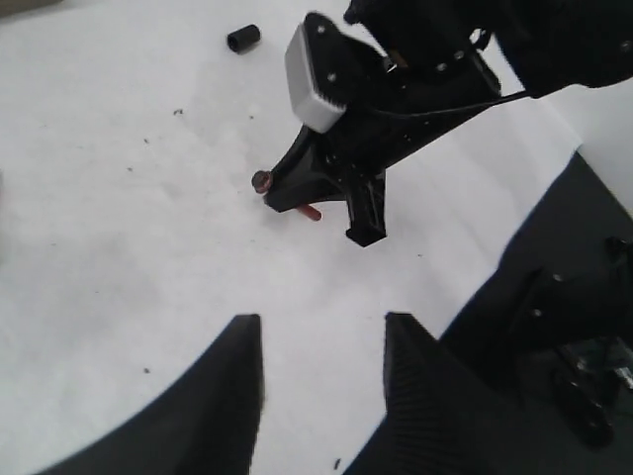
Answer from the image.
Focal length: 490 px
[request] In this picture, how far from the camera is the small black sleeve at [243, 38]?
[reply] About 48.5cm.
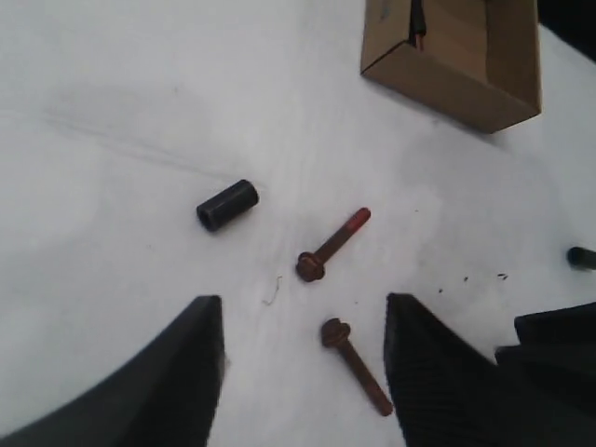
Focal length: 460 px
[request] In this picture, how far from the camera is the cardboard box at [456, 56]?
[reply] About 42.4cm.
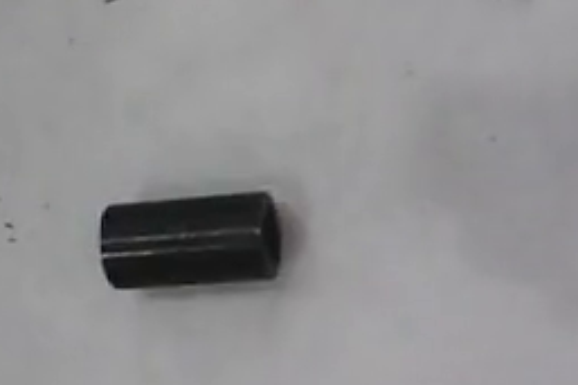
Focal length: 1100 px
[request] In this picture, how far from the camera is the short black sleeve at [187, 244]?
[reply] About 22.4cm.
